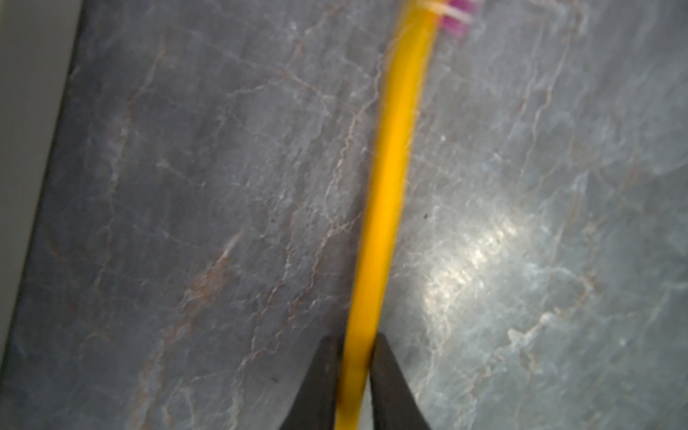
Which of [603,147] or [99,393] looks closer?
[603,147]

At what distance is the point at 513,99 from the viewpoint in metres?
0.081

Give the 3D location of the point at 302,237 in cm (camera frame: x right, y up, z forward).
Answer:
(-1.5, -0.8, 9.1)

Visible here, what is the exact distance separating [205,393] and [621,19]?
0.196 metres

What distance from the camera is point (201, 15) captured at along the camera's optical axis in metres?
0.082

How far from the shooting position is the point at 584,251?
0.086m

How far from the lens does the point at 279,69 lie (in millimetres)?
83

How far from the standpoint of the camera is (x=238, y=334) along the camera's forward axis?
0.098 meters

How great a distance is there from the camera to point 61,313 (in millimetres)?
101

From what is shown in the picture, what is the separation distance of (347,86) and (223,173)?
53mm

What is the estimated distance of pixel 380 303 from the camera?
88 mm

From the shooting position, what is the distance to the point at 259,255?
9.3 cm

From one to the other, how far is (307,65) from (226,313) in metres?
0.091

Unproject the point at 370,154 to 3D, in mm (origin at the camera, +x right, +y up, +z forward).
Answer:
(10, 20, 86)

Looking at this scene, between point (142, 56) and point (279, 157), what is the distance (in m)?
0.057

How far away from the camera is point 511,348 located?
9.3cm

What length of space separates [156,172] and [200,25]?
0.050m

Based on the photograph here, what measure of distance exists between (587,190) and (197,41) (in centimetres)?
14.3

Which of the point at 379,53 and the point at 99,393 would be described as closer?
the point at 379,53

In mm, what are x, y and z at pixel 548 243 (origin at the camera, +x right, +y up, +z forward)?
(74, -10, 87)

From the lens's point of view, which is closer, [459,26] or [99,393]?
[459,26]
